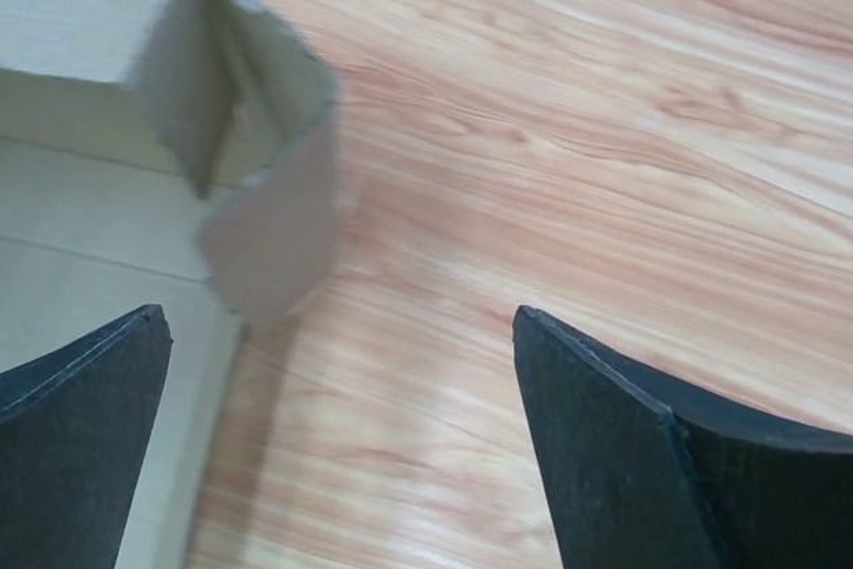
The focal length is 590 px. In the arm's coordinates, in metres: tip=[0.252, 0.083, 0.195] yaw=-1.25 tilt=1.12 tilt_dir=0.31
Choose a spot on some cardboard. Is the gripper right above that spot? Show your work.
Cardboard: at (25, 183)
Spot straight below the gripper: (324, 358)
Gap right in the image: about -0.179 m
Gap up in the image: about 0.102 m
Image right, in the arm's axes = (cos(yaw), sin(yaw)) = (cos(-1.25), sin(-1.25)) = (0.315, -0.949)
Image up, in the arm's axes = (-sin(yaw), cos(yaw)) = (0.949, 0.315)
Move = gap right * image right + gap up * image up = -0.179 * (0.315, -0.949) + 0.102 * (0.949, 0.315) = (0.040, 0.202) m
Goal = tip + move = (0.252, 0.083) + (0.040, 0.202) = (0.292, 0.285) m
Distance to move = sqrt(0.040^2 + 0.202^2) = 0.206 m
Lined up (within 0.02 m)? 0.206 >= 0.02, so no
